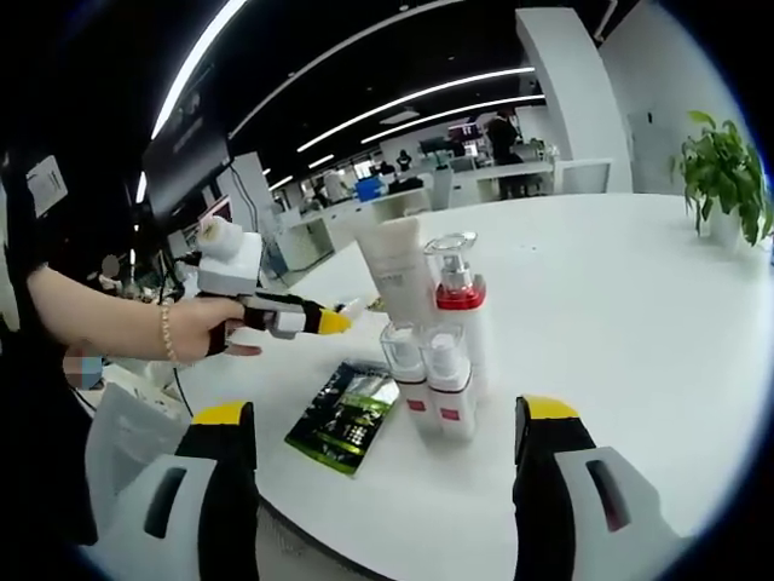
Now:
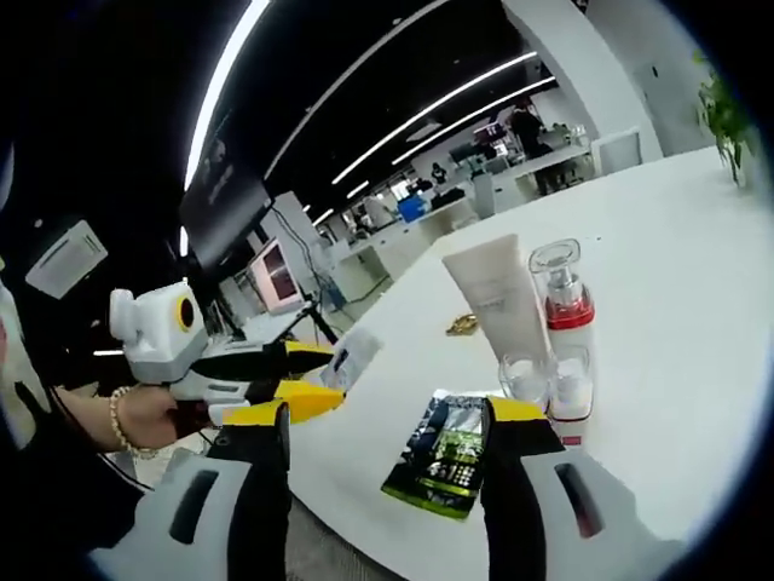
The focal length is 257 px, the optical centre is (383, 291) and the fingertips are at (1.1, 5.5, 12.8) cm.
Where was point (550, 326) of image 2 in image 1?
[439, 305]
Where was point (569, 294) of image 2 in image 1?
[460, 279]
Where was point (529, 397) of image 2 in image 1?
[409, 362]
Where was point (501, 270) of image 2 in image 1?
[401, 249]
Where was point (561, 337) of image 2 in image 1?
[449, 316]
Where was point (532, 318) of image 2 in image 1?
[425, 296]
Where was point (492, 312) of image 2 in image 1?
[390, 285]
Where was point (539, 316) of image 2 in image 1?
[430, 294]
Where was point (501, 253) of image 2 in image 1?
[403, 234]
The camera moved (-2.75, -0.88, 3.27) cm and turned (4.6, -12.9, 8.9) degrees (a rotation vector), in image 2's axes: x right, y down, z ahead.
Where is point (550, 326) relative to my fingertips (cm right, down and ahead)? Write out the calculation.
Match in image 1: (439, 305)
Lens distortion: too large to triangulate
Estimated depth ≈ 14.9 cm
Right of the camera ≈ 11.6 cm
Down from the camera ≈ 2.4 cm
Offset = (right, down, depth) − fingertips = (11.6, 2.4, 14.9) − (1.1, 5.5, 12.8) = (10.5, -3.1, 2.1) cm
Between the fingers? no
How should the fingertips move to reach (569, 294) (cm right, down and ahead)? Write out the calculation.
Match in image 1: (460, 279)
Lens distortion: too large to triangulate
Estimated depth ≈ 13.6 cm
Right of the camera ≈ 12.1 cm
Down from the camera ≈ 0.2 cm
Offset = (right, down, depth) − fingertips = (12.1, 0.2, 13.6) − (1.1, 5.5, 12.8) = (11.0, -5.3, 0.8) cm
Between the fingers? no
